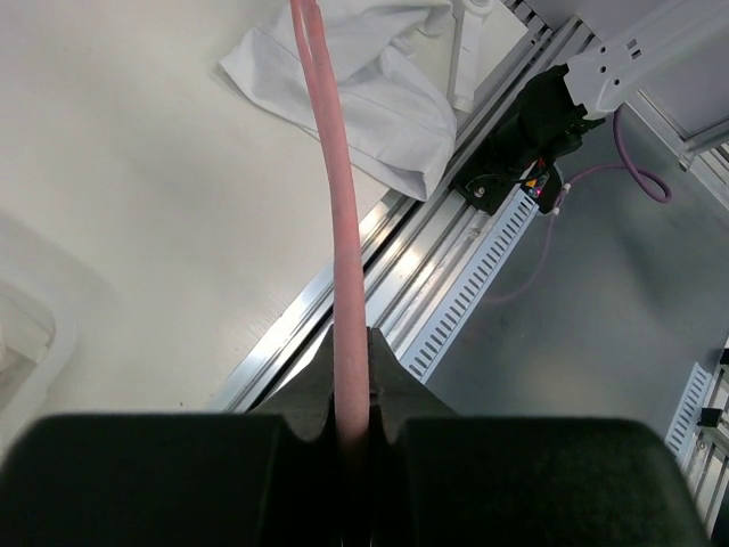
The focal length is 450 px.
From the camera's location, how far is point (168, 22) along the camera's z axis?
0.48 meters

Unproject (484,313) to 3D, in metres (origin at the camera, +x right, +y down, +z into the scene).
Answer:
(0.145, 0.044, 0.545)

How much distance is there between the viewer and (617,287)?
0.63 metres

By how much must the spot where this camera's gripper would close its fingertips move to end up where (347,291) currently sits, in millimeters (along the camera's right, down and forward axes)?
(-2, -16, -48)

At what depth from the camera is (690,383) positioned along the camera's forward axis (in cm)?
63.8

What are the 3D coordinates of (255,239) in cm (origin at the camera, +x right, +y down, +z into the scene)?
(-11.7, -4.0, 46.9)

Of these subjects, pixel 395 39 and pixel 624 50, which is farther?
pixel 395 39

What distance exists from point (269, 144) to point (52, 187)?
0.703 feet

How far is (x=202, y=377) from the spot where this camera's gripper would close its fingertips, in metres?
0.33

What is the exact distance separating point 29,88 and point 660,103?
87.6cm

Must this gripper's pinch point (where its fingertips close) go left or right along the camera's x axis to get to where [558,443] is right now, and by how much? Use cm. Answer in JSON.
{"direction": "right", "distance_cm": 1.6}

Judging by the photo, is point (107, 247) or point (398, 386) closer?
point (398, 386)

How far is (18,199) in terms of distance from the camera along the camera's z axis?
40.4cm

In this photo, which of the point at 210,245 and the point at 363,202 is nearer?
the point at 210,245

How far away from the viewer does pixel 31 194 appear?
0.41 meters

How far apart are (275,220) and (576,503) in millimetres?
471

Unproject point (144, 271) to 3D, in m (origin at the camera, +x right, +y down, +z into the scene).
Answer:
(-0.215, -0.006, 0.427)

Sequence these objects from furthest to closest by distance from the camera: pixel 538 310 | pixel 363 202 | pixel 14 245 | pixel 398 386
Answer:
1. pixel 538 310
2. pixel 363 202
3. pixel 14 245
4. pixel 398 386

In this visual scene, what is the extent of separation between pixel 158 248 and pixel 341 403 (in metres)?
0.41

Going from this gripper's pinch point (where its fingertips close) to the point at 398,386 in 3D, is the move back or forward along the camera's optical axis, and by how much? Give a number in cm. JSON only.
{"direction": "back", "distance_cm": 5.9}

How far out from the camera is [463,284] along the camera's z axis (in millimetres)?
542

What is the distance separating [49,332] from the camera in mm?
315

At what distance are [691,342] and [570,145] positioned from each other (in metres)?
0.39

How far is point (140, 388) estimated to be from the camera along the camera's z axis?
1.334ft

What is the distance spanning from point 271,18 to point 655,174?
619 mm

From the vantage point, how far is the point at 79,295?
0.41 m

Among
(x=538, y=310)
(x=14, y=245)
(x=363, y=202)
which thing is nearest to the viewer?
(x=14, y=245)
